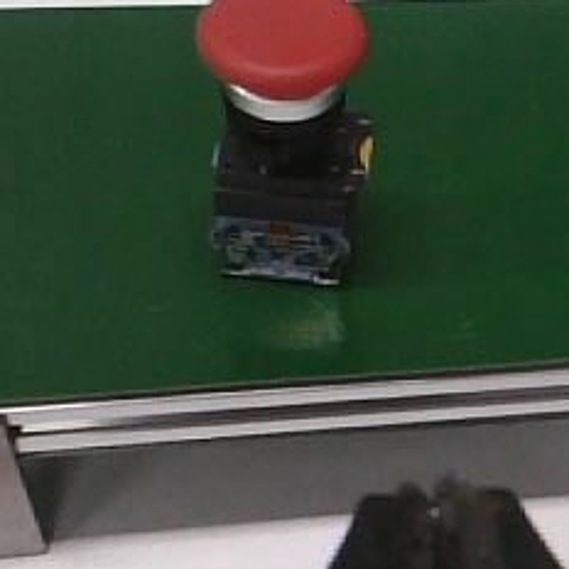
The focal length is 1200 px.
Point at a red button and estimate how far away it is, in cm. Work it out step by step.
Position in the image: (283, 38)
Opposite edges: (197, 38), (366, 38)
Span in the image = 366 - 197 = 169 px
Physical span ~ 3.7 cm
Depth = focal length * physical span / span in the image = 1200 * 3.7 / 169 = 26.3 cm
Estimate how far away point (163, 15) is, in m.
0.383
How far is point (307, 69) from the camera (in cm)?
26.0
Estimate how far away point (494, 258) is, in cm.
32.9
